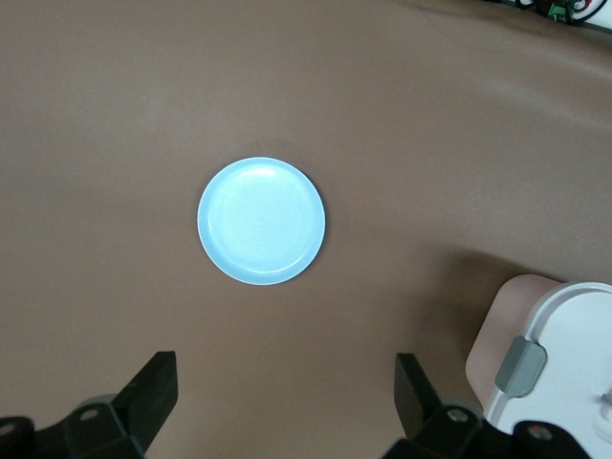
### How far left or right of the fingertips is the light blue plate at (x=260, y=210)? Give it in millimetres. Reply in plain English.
The off-center distance of the light blue plate at (x=260, y=210) from the gripper centerline is 61 mm to the left.

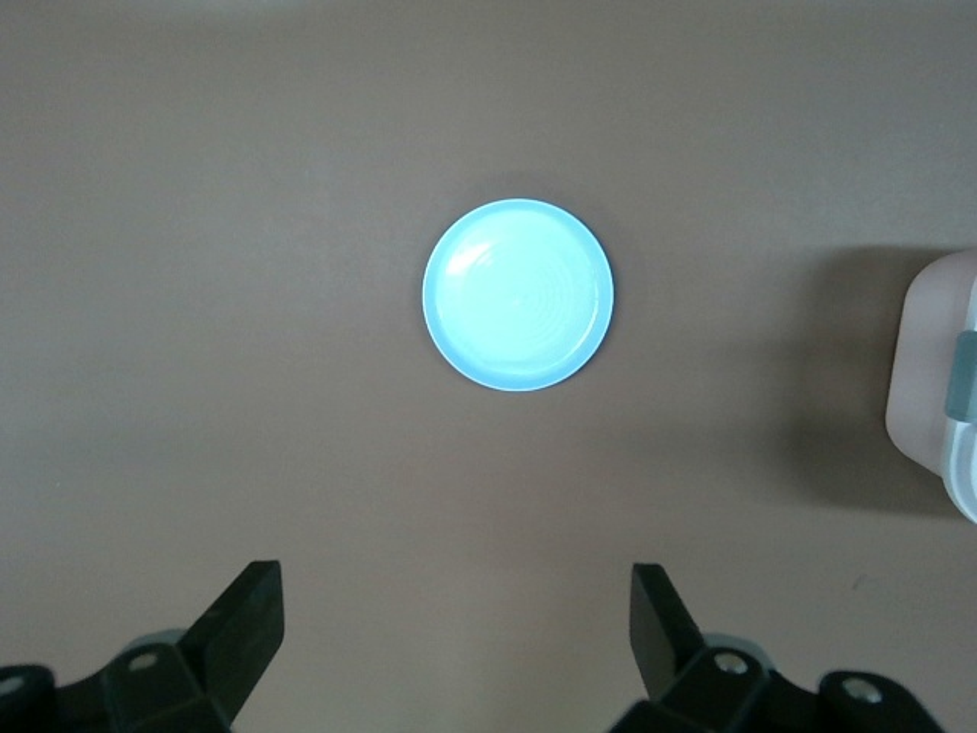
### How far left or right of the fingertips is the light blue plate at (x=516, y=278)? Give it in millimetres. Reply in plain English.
The off-center distance of the light blue plate at (x=516, y=278) from the gripper centerline is 32 mm to the right.

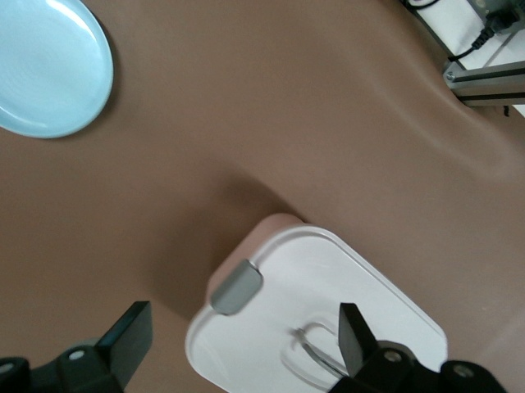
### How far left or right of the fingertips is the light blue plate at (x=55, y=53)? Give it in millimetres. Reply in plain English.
The off-center distance of the light blue plate at (x=55, y=53) from the gripper centerline is 252 mm to the left.

